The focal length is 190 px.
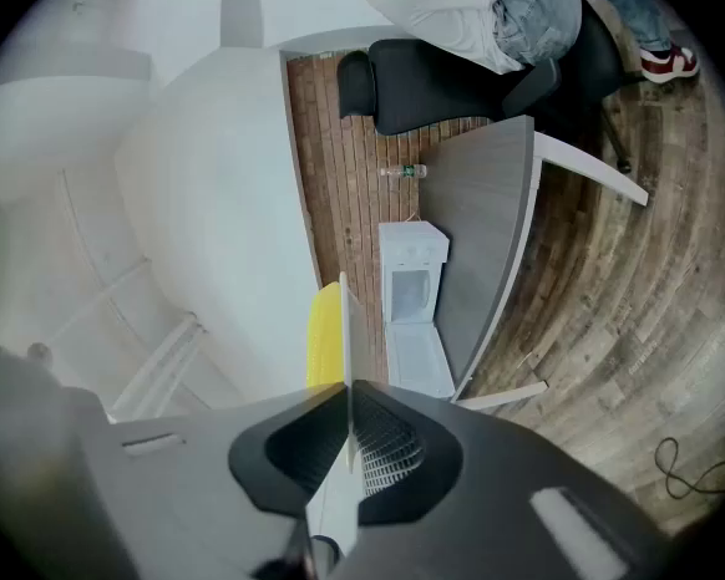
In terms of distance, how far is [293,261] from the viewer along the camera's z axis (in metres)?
1.139

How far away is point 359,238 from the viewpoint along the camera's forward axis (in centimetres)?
118.7

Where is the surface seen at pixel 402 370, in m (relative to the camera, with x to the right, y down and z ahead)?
(0.164, 0.324, 0.718)

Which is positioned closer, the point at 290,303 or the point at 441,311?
the point at 441,311

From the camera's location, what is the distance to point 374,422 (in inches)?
3.43

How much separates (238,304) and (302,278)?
65.0 cm

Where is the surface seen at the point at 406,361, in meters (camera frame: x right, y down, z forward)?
(0.186, 0.299, 0.749)

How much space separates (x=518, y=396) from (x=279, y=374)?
2153mm

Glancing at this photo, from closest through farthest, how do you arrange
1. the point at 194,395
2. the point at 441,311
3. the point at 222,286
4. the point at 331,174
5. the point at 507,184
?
the point at 507,184, the point at 441,311, the point at 331,174, the point at 222,286, the point at 194,395

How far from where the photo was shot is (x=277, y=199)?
92.7cm

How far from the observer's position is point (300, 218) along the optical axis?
990 mm

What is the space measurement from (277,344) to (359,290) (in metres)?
0.926

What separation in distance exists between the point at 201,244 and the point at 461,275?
5.174 ft

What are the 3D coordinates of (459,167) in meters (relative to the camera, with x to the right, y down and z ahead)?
(0.323, -0.408, 0.527)

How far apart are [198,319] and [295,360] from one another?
1.069m

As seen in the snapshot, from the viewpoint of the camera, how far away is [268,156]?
31.34 inches

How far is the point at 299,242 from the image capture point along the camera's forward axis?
3.498 feet

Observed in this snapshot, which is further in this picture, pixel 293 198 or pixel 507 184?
pixel 293 198

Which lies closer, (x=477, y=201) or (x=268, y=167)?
(x=477, y=201)

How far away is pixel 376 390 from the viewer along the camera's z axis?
9.3 cm

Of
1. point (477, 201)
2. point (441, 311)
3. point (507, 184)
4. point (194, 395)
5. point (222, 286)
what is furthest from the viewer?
point (194, 395)

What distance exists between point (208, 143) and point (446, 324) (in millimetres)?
1568

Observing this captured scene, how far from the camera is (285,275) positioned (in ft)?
3.925
